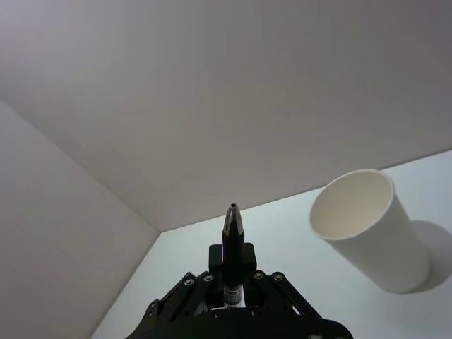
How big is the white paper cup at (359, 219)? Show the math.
Physical size ≈ 13.0 cm
Opposite edges: (338, 178), (396, 291)
Size in the image = sqrt((396 - 338)^2 + (291 - 178)^2) = 127 px
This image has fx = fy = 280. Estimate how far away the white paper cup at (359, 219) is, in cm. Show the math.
Depth = focal length * physical size / size in the image = 280 * 13.0 / 127 = 28.7 cm
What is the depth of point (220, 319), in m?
0.110
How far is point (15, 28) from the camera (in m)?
0.516
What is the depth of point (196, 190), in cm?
66.9
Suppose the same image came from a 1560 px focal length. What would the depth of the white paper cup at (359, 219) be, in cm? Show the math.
Depth = focal length * physical size / size in the image = 1560 * 13.0 / 127 = 159.7 cm
